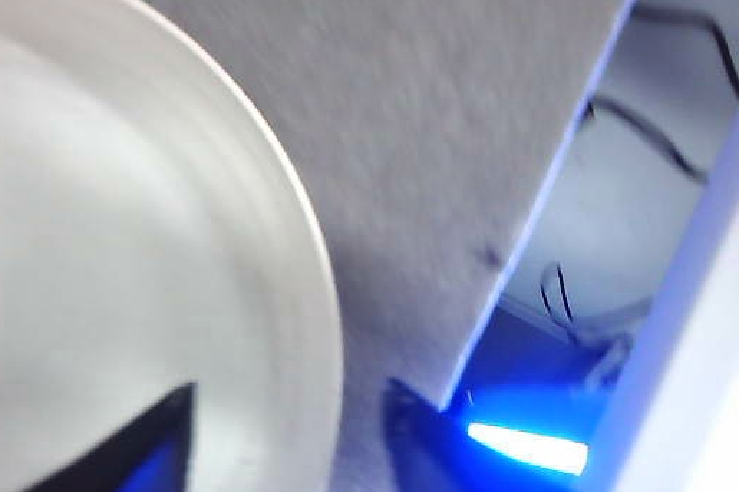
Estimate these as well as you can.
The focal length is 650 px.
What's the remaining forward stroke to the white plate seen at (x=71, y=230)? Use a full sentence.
The white plate seen at (x=71, y=230) lies ahead of the gripper tips, along the gripper axis, by 6.6cm.

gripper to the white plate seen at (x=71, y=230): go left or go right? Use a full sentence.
Relative to the end effector, the white plate seen at (x=71, y=230) falls on the left.

